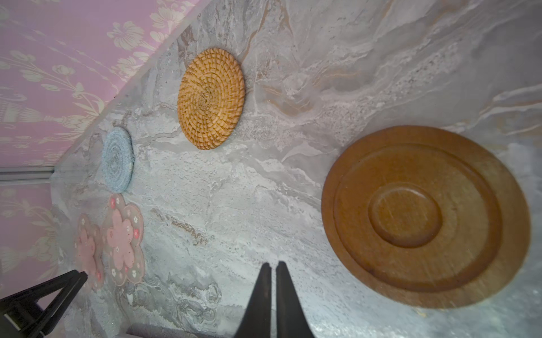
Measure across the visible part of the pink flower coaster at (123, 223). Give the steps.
Physical span ≈ 14.3 cm
Edges: (120, 195), (124, 283)
Span in the image = √((124 - 120)² + (283 - 195)²) = 88 px
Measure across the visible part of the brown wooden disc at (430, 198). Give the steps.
Physical span ≈ 10.8 cm
Edges: (400, 301), (451, 132)
Span in the image = √((451 - 400)² + (301 - 132)²) = 177 px
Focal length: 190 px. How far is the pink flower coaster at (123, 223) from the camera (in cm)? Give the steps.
Depth = focal length × physical span / span in the image = 190 × 14.3 / 88 = 30.9 cm
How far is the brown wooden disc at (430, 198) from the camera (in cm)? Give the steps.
Depth = focal length × physical span / span in the image = 190 × 10.8 / 177 = 11.6 cm
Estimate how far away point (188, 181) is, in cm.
24.6
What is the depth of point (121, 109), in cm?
33.4
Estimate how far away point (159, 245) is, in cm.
27.9
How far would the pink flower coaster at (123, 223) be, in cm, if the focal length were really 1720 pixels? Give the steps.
Depth = focal length × physical span / span in the image = 1720 × 14.3 / 88 = 279.5 cm
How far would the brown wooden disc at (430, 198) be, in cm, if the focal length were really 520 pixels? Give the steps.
Depth = focal length × physical span / span in the image = 520 × 10.8 / 177 = 31.7 cm
